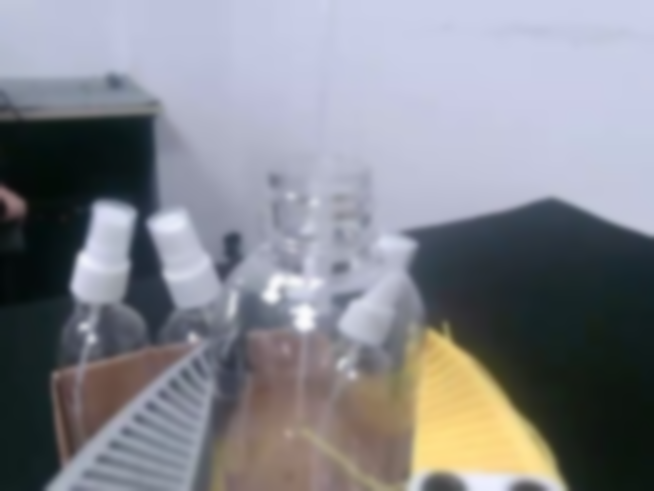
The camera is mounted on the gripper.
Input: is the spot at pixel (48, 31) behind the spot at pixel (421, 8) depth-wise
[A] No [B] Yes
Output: B
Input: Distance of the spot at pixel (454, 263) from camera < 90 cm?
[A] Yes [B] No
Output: A
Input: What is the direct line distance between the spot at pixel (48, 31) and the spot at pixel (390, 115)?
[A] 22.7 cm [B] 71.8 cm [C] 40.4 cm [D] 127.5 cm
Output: D
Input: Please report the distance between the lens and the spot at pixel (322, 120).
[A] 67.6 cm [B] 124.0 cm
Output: B
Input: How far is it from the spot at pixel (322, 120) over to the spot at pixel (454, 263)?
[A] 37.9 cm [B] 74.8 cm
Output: B
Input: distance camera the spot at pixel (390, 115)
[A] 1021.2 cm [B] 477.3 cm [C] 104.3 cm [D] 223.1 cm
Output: C
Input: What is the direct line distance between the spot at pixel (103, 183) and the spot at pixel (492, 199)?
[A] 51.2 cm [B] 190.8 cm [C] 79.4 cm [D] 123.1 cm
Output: D
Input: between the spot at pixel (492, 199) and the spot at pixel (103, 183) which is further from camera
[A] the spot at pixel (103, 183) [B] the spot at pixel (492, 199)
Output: A
